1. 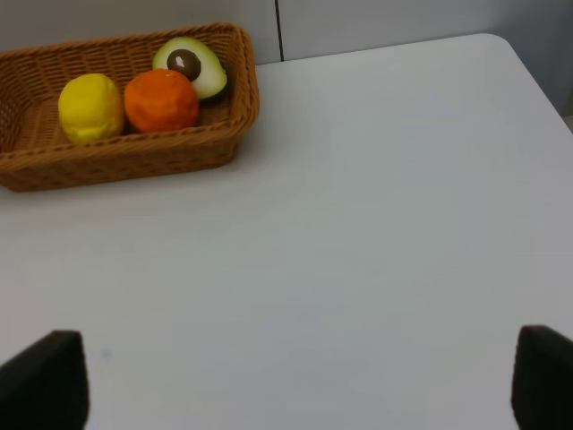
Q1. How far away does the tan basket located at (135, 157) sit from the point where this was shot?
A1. approximately 50.8 cm

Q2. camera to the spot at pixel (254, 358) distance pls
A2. approximately 40.7 cm

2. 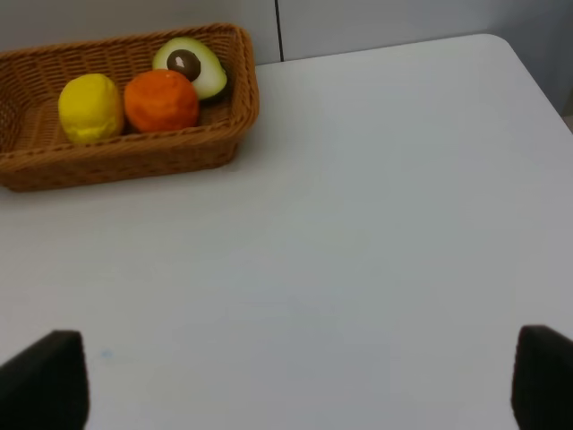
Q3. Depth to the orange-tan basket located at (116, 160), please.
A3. approximately 51.1 cm

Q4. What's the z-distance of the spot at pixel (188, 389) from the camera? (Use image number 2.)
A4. approximately 39.7 cm

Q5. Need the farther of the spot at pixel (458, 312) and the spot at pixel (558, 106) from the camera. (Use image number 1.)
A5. the spot at pixel (558, 106)

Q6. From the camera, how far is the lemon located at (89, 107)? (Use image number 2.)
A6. approximately 52.0 cm

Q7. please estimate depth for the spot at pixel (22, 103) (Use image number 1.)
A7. approximately 61.5 cm

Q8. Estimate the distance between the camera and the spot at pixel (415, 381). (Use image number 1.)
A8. approximately 38.4 cm

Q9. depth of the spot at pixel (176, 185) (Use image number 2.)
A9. approximately 54.1 cm

